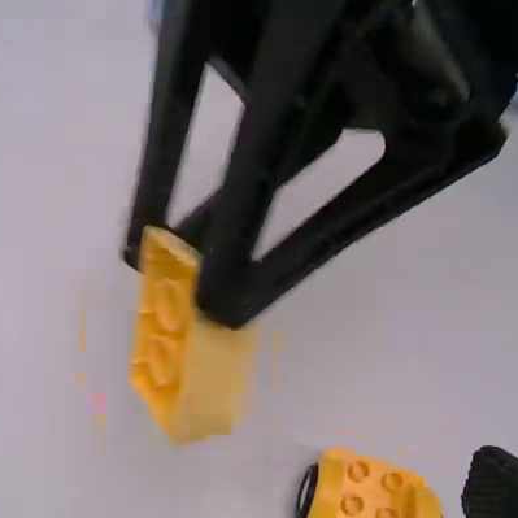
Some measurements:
Query: the move, not forward, that aims the claw at the block?
Result: left 0.9 centimetres, up 1.1 centimetres
Query: From the fingertips, how far forward (along the gripper axis) is the block?
Result: 3.0 centimetres
